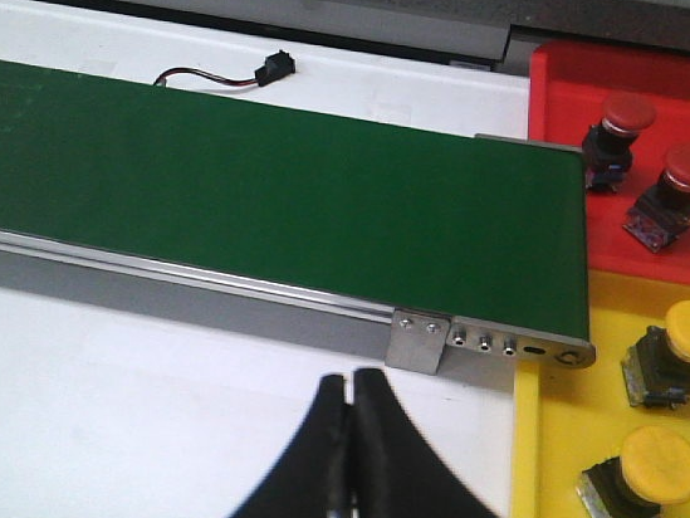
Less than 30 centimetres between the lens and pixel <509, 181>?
nope
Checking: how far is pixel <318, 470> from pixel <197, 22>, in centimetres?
62.2 centimetres
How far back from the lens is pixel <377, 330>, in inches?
16.8 inches
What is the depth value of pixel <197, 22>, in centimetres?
62.4 centimetres
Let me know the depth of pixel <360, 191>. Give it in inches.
15.9 inches
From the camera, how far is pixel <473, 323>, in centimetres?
34.9 centimetres
